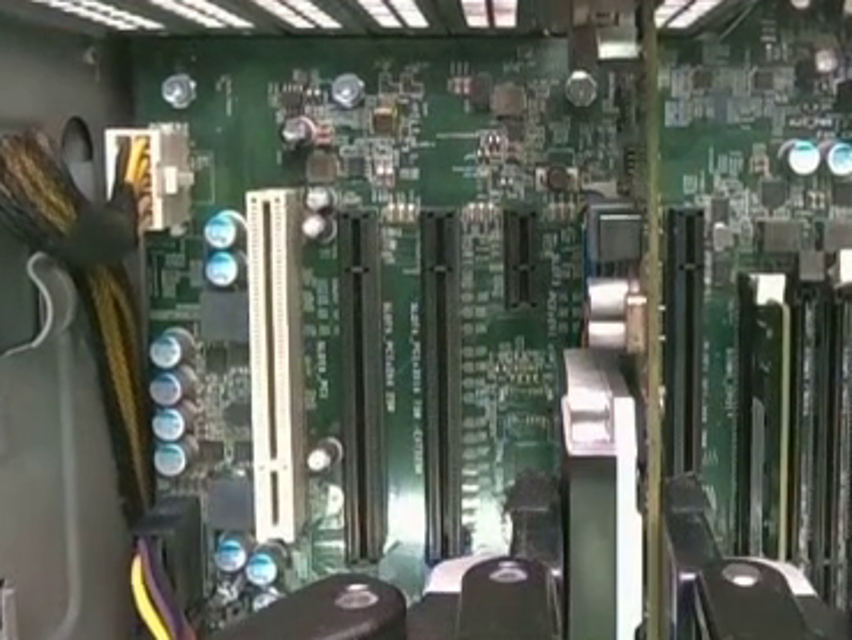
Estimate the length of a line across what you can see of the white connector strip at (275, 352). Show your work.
True size ≈ 8.5 cm
Opposite edges: (273, 190), (279, 539)
Size in the image = √((279 - 273)² + (539 - 190)²) = 349 px
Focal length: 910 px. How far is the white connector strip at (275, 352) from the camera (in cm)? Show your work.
Distance = focal length × true size / size in the image = 910 × 8.5 / 349 = 22.2 cm
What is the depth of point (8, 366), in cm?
18.1
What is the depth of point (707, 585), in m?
0.106
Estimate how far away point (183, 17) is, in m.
0.196
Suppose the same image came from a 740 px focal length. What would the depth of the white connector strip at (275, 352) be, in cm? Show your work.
Distance = focal length × true size / size in the image = 740 × 8.5 / 349 = 18.0 cm
